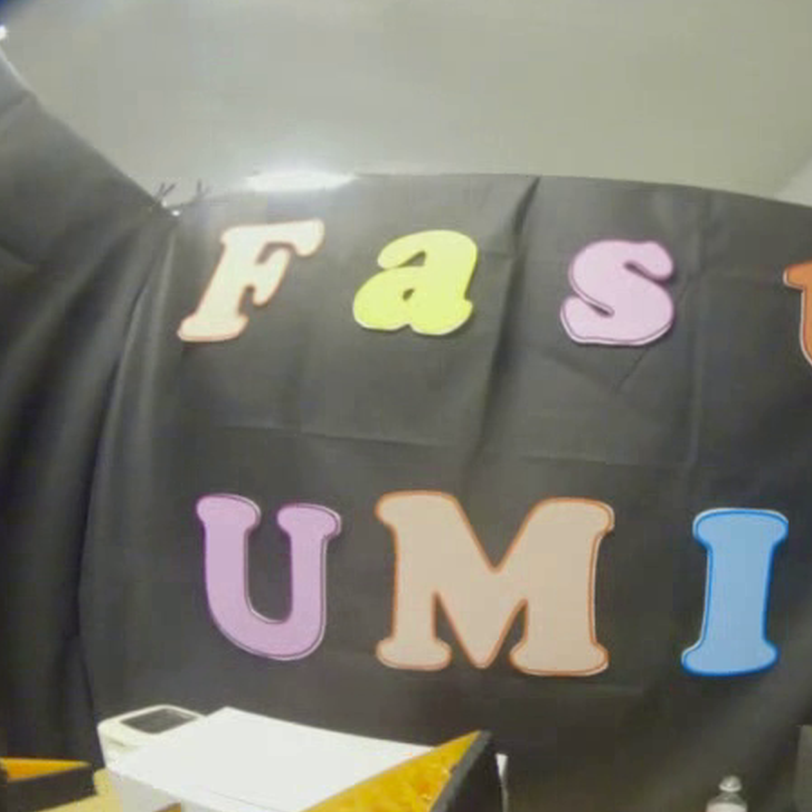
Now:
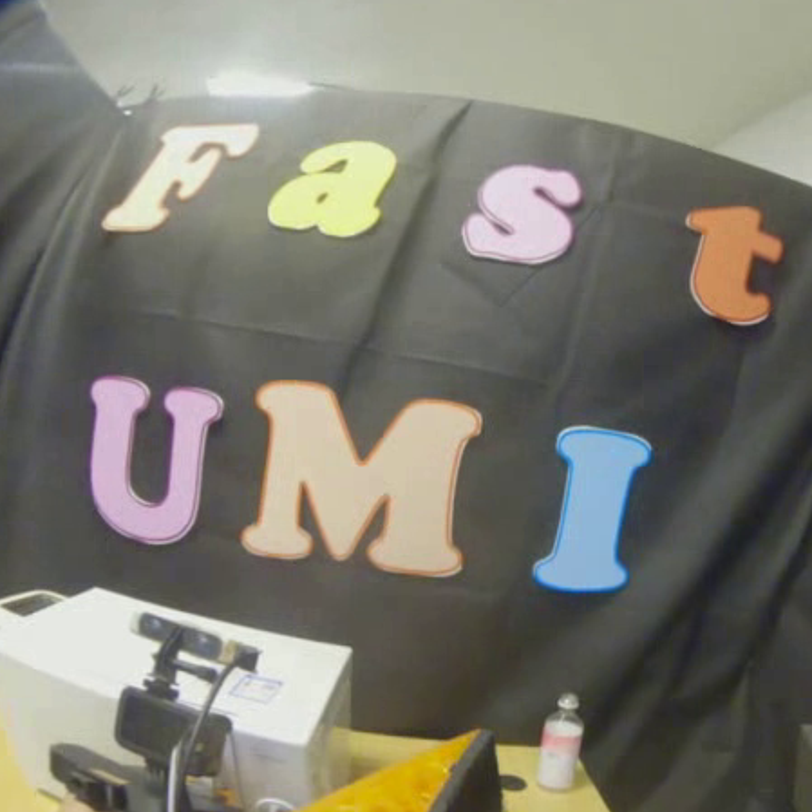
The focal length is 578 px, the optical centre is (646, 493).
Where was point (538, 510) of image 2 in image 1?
[681, 599]
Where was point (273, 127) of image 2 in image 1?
[337, 221]
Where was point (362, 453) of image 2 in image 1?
[494, 558]
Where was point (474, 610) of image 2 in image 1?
[625, 704]
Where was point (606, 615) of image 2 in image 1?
[759, 694]
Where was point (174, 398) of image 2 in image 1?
[287, 515]
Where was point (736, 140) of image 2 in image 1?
[801, 181]
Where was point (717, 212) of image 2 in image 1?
[811, 266]
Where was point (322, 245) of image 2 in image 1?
[418, 344]
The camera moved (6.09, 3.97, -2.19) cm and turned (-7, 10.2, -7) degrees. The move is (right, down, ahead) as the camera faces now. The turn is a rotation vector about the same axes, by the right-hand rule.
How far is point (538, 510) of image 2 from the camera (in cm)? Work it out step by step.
Same point in image 1: (681, 599)
Lens distortion: too large to triangulate
Depth ≈ 95.3 cm
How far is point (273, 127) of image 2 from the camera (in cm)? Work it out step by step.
Same point in image 1: (337, 221)
Lens distortion: too large to triangulate
Depth ≈ 71.0 cm
